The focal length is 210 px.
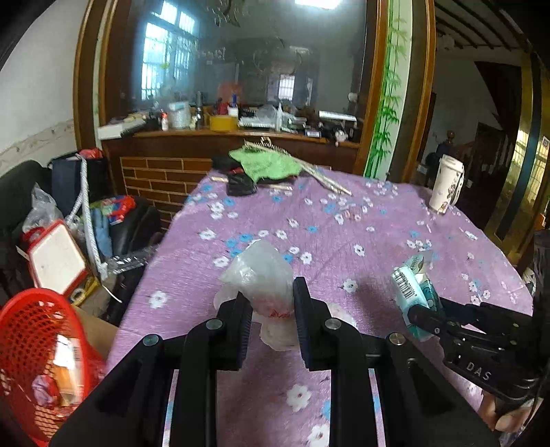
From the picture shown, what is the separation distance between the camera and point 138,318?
0.19 m

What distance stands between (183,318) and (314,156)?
717 millimetres

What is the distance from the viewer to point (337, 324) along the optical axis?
0.08 m

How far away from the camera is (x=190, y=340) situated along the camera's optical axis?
0.07 metres

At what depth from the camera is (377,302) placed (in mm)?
248

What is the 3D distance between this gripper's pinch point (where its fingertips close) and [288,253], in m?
0.18

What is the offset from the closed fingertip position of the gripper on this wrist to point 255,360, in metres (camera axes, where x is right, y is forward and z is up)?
(-0.017, 0.048, -0.094)

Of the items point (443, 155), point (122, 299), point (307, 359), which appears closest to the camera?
point (307, 359)

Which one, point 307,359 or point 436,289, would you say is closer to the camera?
point 307,359

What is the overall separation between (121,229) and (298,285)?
0.83 meters

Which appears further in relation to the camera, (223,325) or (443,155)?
(443,155)

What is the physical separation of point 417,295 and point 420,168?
3.80 meters

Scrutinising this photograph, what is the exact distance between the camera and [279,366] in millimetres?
175

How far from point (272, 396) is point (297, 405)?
25 mm

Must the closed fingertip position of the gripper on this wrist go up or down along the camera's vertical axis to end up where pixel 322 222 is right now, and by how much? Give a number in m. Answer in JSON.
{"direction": "up", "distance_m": 0.047}

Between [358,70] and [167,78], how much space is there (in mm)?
885

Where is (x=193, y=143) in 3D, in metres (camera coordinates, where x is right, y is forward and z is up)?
(-0.305, 0.719, 0.325)

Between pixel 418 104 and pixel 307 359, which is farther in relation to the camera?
pixel 418 104

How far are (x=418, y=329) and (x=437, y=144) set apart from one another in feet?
16.89

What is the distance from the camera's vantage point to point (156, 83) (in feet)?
2.43

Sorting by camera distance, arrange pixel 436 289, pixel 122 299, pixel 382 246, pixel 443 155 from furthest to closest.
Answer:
1. pixel 122 299
2. pixel 443 155
3. pixel 382 246
4. pixel 436 289

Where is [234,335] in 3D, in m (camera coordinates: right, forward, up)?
(-0.015, 0.075, -0.042)

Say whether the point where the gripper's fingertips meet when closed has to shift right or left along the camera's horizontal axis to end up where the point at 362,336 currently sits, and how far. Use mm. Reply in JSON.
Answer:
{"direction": "right", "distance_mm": 37}

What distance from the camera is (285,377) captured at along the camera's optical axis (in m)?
0.17

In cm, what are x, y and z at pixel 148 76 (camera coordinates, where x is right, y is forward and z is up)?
(-63.4, 71.9, 77.3)

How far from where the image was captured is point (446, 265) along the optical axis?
32.2 centimetres

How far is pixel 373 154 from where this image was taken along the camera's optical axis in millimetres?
915
